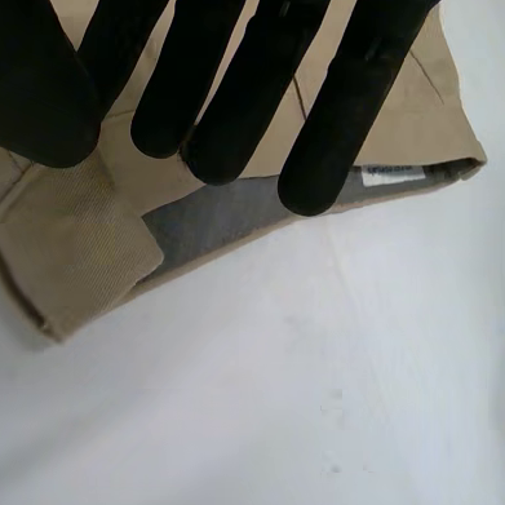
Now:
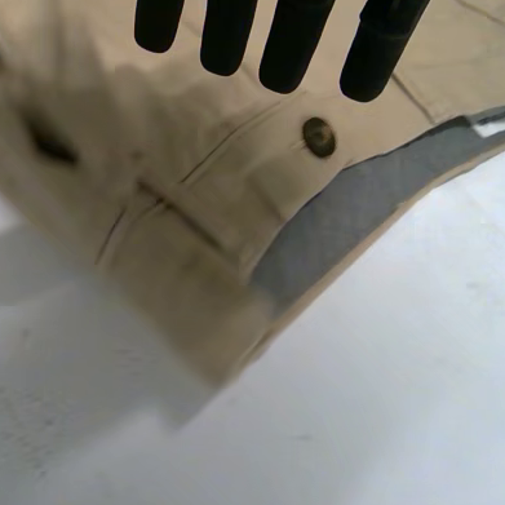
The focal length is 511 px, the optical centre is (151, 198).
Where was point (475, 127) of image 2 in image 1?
[363, 174]
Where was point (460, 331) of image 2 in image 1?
[260, 359]
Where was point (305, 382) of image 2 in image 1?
[92, 374]
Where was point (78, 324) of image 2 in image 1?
out of view
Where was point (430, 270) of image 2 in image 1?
[258, 298]
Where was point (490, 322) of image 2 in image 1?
[291, 357]
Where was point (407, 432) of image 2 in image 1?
[170, 438]
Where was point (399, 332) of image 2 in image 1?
[203, 348]
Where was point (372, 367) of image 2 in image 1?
[163, 374]
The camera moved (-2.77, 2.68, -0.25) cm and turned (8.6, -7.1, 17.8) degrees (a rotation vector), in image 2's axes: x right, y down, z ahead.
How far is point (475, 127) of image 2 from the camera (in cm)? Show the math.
Same point in image 1: (363, 174)
Lens distortion: small
Without the rotation = (363, 174) rotated by (-8.6, 7.1, -17.8) degrees = (432, 173)
Parallax in y = 173 − 127 = 46 px
Pixels from centre = 173 − 198 = -25 px
Depth = (focal length × move down − pixels from centre × move ahead) / parallax = (511 × 2.68 − (-25) × (-0.25)) / 46 = (1369.48 − 6.25) / 46 = 1363.23 / 46 = 29.6 cm
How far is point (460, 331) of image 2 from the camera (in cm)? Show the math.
Same point in image 1: (260, 359)
Lens distortion: small
Without the rotation = (260, 359) rotated by (-8.6, 7.1, -17.8) degrees = (398, 399)
Parallax in y = 399 − 331 = 68 px
Pixels from centre = 399 − 198 = 201 px
Depth = (focal length × move down − pixels from centre × move ahead) / parallax = (511 × 2.68 − 201 × (-0.25)) / 68 = (1369.48 − (-50.25)) / 68 = 1419.73 / 68 = 20.9 cm
